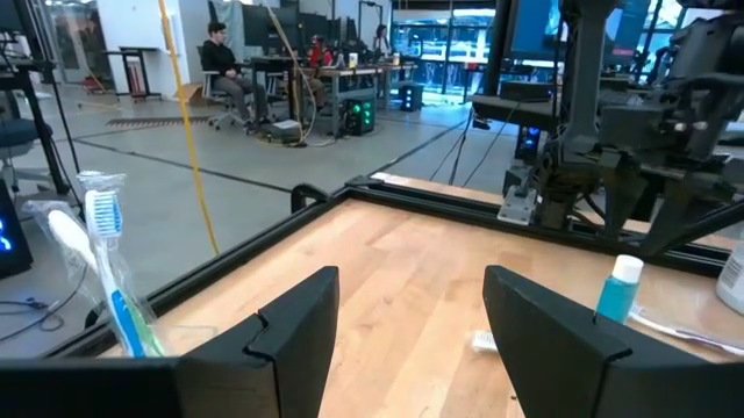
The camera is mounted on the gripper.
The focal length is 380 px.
Which way and how far, horizontally and vertically, to line the fingers up with the small blue white-capped tube? I need it in mm. Tell me briefly. Go 235mm right and 138mm down.
How far must the fingertips go to be at the toothbrush near (682, 334)? I need it in mm. Tell me briefly. The gap is 445mm.
how far do the fingers have to go forward to get to the small blue white-capped tube
I need it in mm. Tell me briefly. Looks like 230mm.
